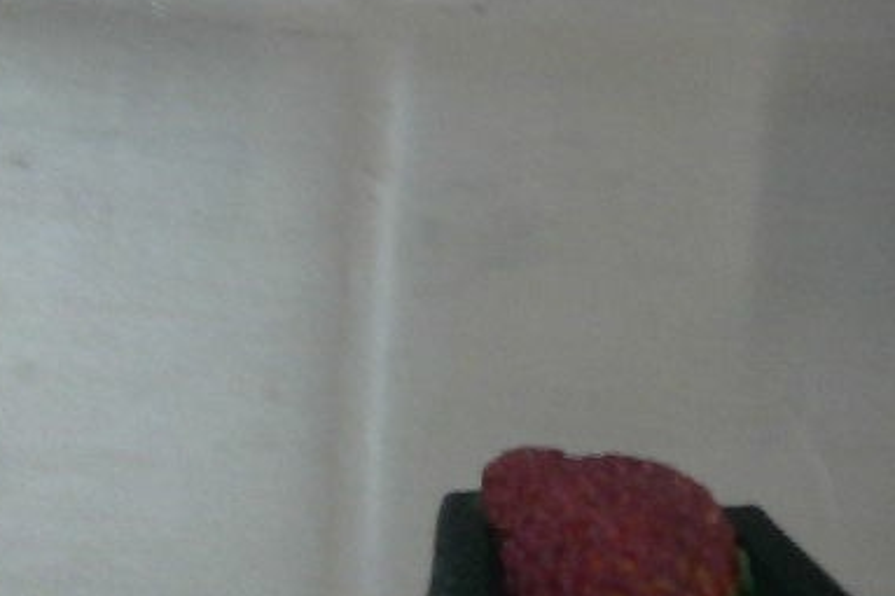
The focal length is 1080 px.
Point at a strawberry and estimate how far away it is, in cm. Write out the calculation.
Position in the image: (622, 564)
Endpoints: (503, 588), (748, 588)
Span in the image = 748 − 503 = 245 px
Physical span ≈ 2.9 cm
Distance = focal length × physical span / span in the image = 1080 × 2.9 / 245 = 12.8 cm
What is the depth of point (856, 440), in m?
0.256
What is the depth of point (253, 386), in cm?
25.5
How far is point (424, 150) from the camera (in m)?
0.248
